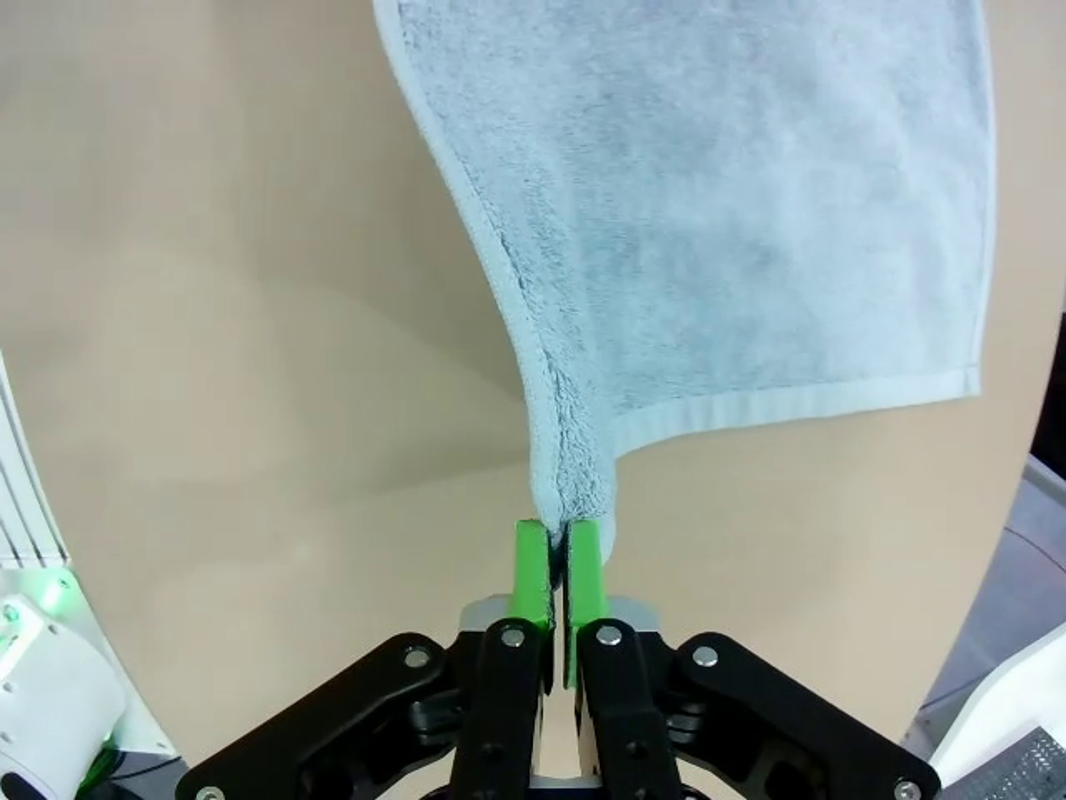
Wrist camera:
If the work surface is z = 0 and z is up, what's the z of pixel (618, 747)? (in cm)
It's 17.6 centimeters up.

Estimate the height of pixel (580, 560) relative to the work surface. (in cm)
Its height is 12.5 centimeters.

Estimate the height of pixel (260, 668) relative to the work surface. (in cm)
It's 0.0 centimeters up.

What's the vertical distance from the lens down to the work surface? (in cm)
The camera is at 22.5 centimeters.

